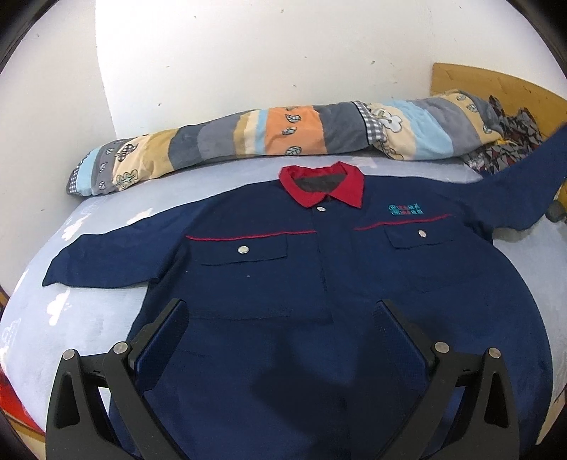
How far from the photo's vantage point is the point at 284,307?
0.237 metres

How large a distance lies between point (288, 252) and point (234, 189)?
234 millimetres

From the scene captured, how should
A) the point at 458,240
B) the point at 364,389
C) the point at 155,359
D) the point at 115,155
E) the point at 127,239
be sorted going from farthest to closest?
the point at 115,155, the point at 127,239, the point at 458,240, the point at 364,389, the point at 155,359

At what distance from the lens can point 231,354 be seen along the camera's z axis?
0.646 feet

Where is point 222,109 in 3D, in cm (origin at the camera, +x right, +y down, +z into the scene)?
(-31.3, -67.3, 97.4)

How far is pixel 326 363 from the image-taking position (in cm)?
17.9

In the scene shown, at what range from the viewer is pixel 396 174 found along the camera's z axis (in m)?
0.483

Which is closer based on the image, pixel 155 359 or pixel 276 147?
pixel 155 359

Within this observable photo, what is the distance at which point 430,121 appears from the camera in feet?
1.667

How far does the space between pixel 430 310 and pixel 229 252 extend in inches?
11.01

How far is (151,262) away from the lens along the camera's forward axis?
11.77 inches

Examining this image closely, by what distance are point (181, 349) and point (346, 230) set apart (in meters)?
0.281

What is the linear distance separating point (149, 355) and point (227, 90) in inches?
46.60

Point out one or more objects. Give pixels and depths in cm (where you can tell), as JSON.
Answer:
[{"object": "rolled patchwork quilt", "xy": [284, 134], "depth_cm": 57.2}, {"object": "red collar", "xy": [323, 184], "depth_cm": 43.8}, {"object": "pale blue bed", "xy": [71, 318]}, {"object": "wooden headboard", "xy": [496, 85]}, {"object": "large navy work shirt", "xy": [319, 283], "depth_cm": 25.6}]

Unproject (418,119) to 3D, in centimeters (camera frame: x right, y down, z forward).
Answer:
(44.0, -38.1, 52.8)

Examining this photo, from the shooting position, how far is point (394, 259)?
0.886ft

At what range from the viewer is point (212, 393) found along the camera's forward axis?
0.534 feet

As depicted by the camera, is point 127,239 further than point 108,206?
No
